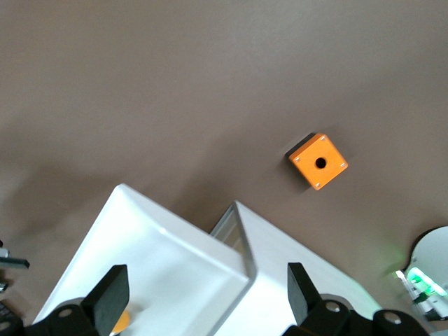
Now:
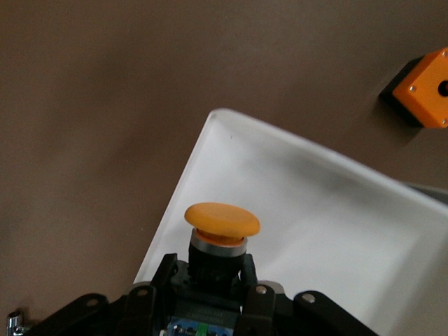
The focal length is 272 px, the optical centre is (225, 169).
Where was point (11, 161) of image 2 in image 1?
[3, 160]
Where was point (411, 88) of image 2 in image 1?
[297, 158]
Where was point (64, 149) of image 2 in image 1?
[44, 158]
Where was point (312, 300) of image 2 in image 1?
on the gripper
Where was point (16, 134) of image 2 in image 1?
[9, 141]
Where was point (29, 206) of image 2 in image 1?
[14, 194]
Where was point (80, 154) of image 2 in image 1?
[56, 163]
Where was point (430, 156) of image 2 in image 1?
[318, 203]
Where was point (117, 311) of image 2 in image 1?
on the gripper
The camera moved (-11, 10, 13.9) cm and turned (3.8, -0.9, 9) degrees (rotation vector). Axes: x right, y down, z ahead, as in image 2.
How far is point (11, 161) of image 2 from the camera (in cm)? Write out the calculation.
Match in image 1: (3, 160)
Lens distortion: small
Without the rotation = (3, 160) rotated by (-3.8, 0.9, -9) degrees = (12, 212)
Shift in y = 212 - 161 = 51 px
Pixels from centre = 212 - 169 = 43 px
Depth = (focal length * move down - pixels from centre * move ahead) / shift = (272 * 10 - 43 * 13.9) / 51 = (2720 - 597.7) / 51 = 2122.3 / 51 = 41.6 cm
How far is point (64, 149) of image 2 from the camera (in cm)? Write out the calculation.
Match in image 1: (44, 158)
Lens distortion: small
Without the rotation = (44, 158) rotated by (-3.8, 0.9, -9) degrees = (51, 204)
Shift in y = 204 - 149 = 55 px
Pixels from centre = 204 - 169 = 35 px
Depth = (focal length * move down - pixels from centre * move ahead) / shift = (272 * 10 - 35 * 13.9) / 55 = (2720 - 486.5) / 55 = 2233.5 / 55 = 40.6 cm
